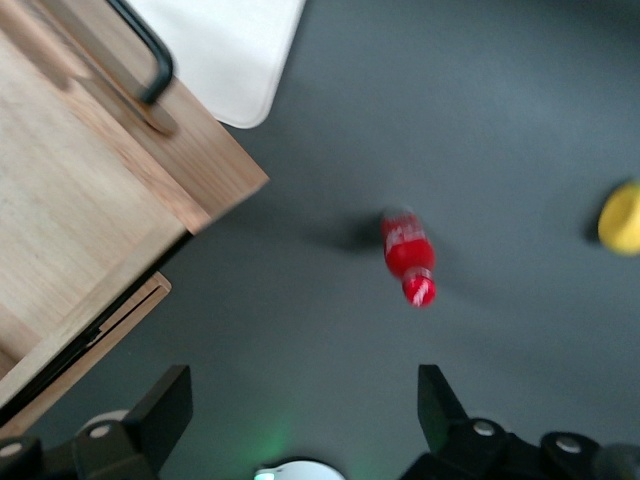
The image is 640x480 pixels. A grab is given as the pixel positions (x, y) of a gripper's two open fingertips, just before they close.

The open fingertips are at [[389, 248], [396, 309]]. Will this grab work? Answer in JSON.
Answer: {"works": false, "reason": "slips"}

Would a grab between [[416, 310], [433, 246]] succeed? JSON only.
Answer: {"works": true}

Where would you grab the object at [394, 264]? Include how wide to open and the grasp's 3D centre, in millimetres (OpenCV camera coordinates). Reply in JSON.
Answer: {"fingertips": [[388, 280], [440, 265]], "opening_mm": 50, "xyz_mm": [84, 31, 364]}

